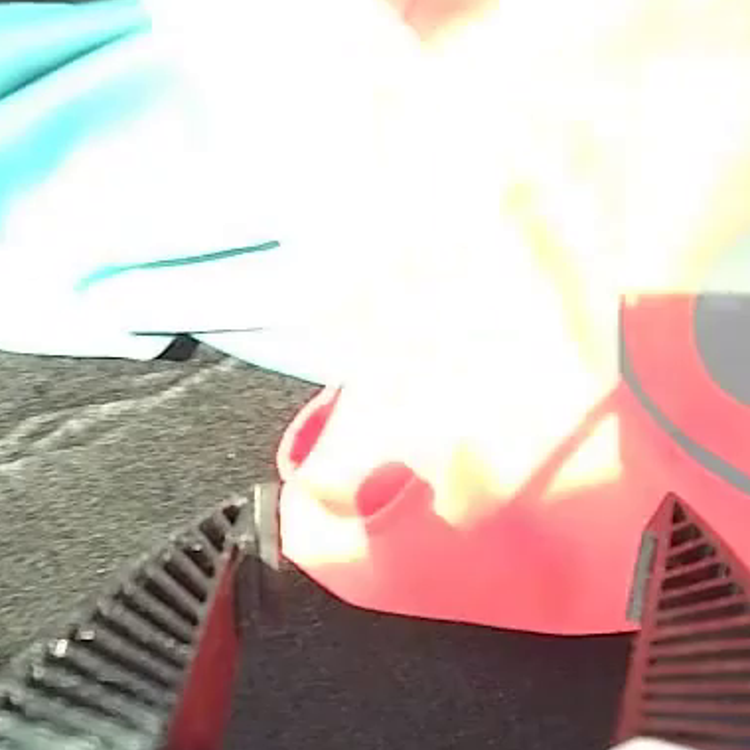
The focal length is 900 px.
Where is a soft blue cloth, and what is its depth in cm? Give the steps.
Location: (28, 172)
Opposite edges: (29, 352), (62, 4)
Apparent size = sqrt((62 - 29)^2 + (352 - 4)^2) = 350 px
Real size ≈ 7.7 cm
Distance from the camera = focal length * real size / apparent size = 900 * 7.7 / 350 = 19.8 cm
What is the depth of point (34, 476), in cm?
22.3
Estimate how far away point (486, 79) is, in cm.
18.5
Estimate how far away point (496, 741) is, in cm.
24.4
